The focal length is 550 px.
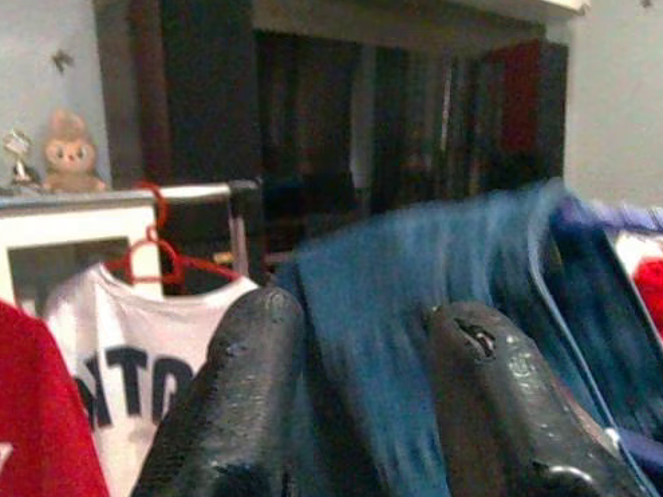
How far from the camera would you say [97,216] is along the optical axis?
1028 millimetres

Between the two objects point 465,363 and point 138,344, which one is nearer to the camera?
point 465,363

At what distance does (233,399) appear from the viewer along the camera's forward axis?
66 mm

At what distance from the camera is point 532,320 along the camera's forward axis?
0.17 m

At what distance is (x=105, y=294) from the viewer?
26.77 inches

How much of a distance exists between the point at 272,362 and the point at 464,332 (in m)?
0.03

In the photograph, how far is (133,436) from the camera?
702 millimetres

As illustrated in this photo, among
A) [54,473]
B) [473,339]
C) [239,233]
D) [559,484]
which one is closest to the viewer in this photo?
[559,484]

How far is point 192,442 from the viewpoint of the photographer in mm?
60

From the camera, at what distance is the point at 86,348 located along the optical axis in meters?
0.69

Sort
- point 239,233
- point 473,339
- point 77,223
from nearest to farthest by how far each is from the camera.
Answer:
point 473,339
point 239,233
point 77,223

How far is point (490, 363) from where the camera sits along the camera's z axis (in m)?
0.07

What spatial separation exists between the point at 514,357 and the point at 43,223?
3.433ft

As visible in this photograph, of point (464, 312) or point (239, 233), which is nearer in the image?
point (464, 312)

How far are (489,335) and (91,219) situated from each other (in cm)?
105.7

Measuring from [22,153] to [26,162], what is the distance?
0.02m

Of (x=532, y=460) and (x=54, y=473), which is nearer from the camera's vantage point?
(x=532, y=460)

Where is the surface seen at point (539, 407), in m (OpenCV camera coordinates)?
(0.025, 0.020, 0.066)

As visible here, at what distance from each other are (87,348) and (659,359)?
659 millimetres

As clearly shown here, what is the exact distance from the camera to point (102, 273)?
0.68 meters

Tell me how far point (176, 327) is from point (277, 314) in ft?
2.06

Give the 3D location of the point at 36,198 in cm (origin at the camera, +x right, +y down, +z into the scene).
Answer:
(-33.5, -5.6, 61.3)

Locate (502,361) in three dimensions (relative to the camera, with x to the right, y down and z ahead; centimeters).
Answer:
(2.3, 1.5, 7.4)
